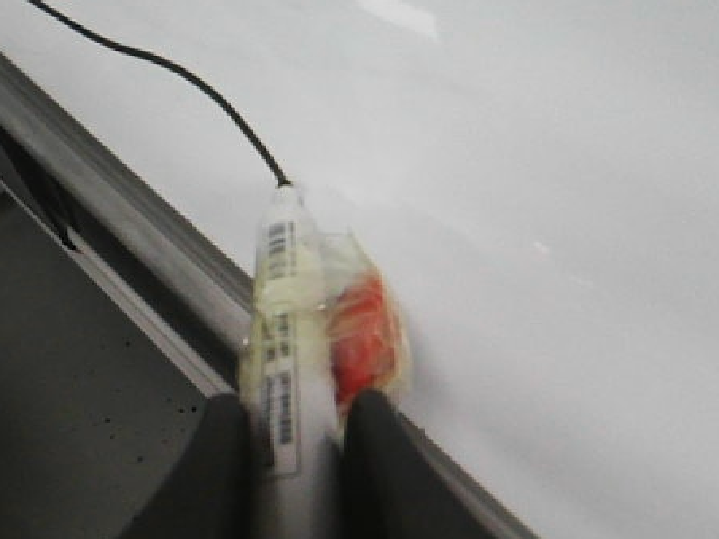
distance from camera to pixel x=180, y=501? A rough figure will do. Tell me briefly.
About 83 mm.

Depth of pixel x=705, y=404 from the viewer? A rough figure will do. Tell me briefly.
Looks like 157 mm.

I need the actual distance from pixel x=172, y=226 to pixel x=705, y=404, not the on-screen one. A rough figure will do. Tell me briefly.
roughly 142 mm

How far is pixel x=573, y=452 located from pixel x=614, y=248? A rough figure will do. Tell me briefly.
Somewhere around 45 mm.

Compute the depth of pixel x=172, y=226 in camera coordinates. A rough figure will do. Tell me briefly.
Roughly 222 mm from the viewpoint.

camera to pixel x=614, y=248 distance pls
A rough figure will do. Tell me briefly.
That's 161 mm.

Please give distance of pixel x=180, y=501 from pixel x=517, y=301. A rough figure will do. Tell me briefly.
106 mm or so.

